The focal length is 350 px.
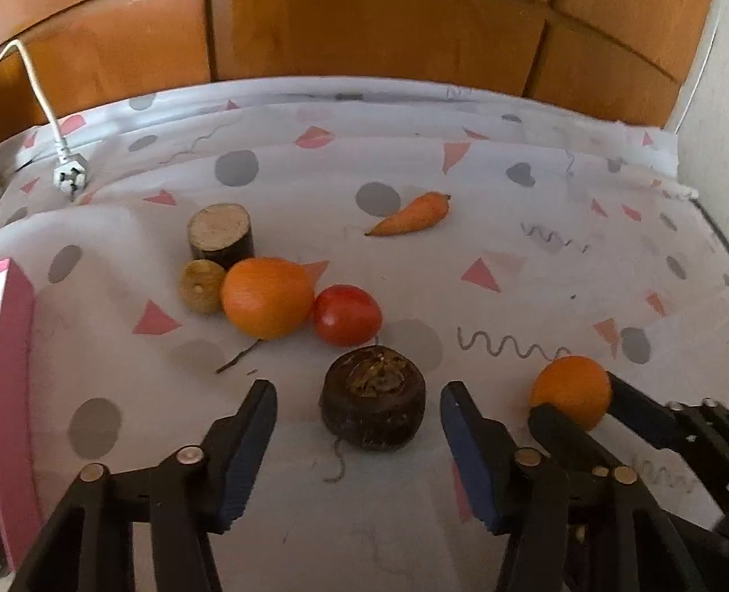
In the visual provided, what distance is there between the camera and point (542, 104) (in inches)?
15.09

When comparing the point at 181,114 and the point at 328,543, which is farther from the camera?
the point at 181,114

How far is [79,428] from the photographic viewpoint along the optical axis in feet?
0.36

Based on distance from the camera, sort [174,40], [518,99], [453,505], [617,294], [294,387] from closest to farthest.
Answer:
[453,505] < [294,387] < [617,294] < [174,40] < [518,99]

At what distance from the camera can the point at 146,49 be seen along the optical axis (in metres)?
0.24

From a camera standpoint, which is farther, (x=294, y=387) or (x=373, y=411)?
(x=294, y=387)

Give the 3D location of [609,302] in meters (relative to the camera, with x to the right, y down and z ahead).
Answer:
(0.173, 0.005, 0.204)

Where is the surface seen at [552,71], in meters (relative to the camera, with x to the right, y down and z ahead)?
(0.255, -0.301, 0.350)

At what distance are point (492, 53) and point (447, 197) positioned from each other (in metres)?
0.27

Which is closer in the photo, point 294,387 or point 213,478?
point 213,478

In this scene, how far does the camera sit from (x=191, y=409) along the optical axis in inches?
5.12

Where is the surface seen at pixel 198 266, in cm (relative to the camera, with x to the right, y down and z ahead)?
(-7.8, -1.4, 15.2)

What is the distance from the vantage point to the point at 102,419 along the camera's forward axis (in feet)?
0.38

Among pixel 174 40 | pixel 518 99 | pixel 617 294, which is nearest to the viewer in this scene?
pixel 617 294

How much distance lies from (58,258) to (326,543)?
228 millimetres

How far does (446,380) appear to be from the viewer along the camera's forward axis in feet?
0.52

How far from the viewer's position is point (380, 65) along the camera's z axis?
328mm

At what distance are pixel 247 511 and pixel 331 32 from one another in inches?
15.64

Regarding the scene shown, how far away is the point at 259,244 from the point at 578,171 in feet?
0.99

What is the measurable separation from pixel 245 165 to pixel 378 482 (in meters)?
0.21

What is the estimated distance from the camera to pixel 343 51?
0.31 m

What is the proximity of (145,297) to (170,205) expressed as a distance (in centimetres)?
7.2

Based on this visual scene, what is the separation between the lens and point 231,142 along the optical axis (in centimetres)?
25.6
